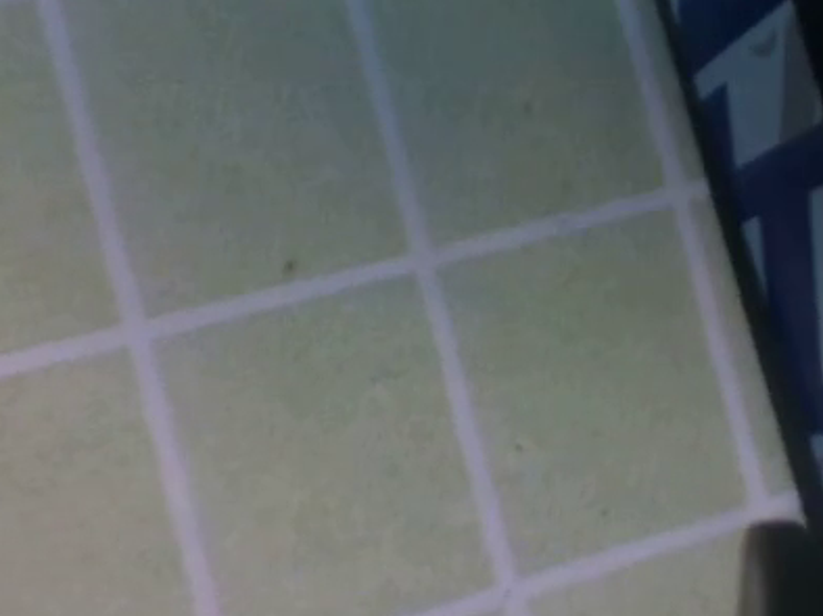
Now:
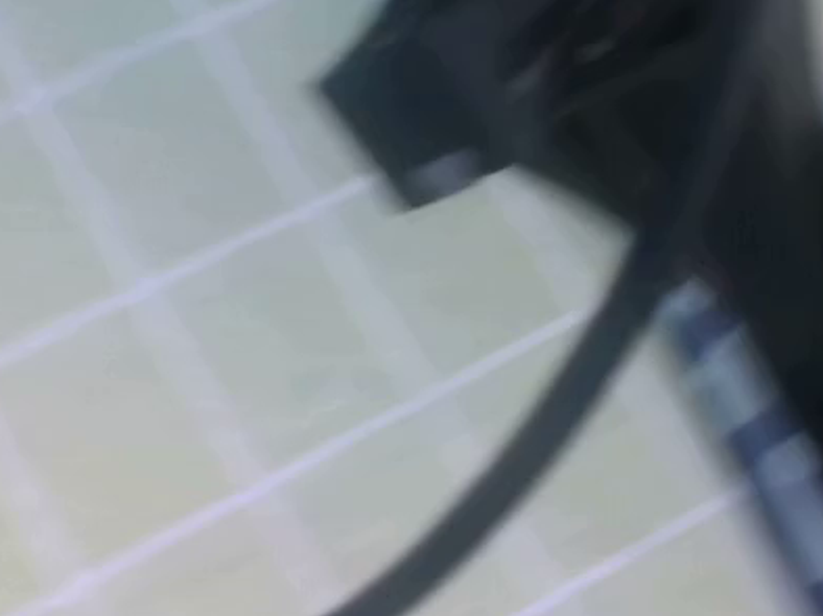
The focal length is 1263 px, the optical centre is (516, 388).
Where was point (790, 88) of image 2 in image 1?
moved
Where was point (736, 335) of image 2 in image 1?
moved
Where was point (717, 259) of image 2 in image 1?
moved
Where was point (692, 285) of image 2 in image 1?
moved
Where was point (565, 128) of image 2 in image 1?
moved
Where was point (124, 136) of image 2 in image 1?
out of view
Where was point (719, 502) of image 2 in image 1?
[677, 198]
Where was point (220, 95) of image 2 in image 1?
out of view
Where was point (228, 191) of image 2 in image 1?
out of view
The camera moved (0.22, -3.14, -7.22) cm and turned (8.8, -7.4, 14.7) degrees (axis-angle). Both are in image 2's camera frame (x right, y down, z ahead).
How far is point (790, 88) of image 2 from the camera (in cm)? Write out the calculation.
Match in image 1: it moved, so can't triangulate
Depth ≈ 20.1 cm
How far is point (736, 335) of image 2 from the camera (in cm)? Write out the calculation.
Match in image 1: it moved, so can't triangulate
Depth ≈ 23.9 cm
